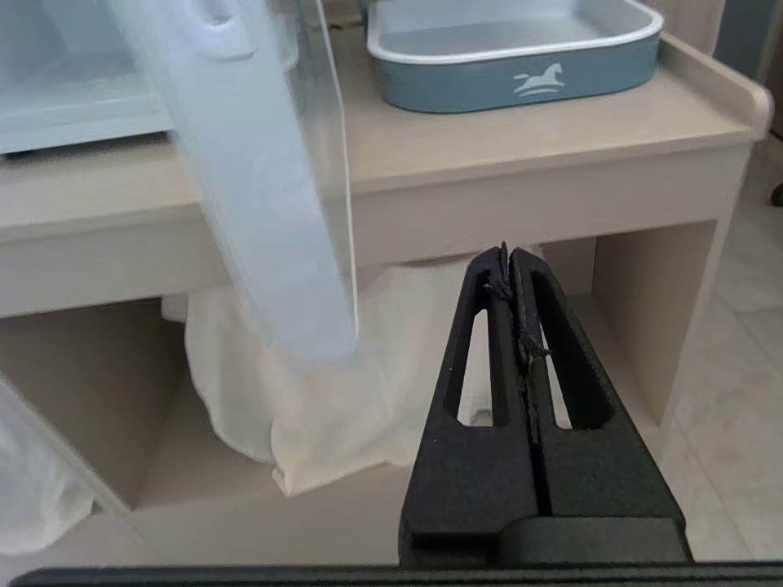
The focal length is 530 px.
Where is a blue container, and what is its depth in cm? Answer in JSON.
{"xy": [466, 63], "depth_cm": 54.4}
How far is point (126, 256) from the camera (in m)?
0.499
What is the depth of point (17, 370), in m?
0.604
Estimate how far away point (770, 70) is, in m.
2.234
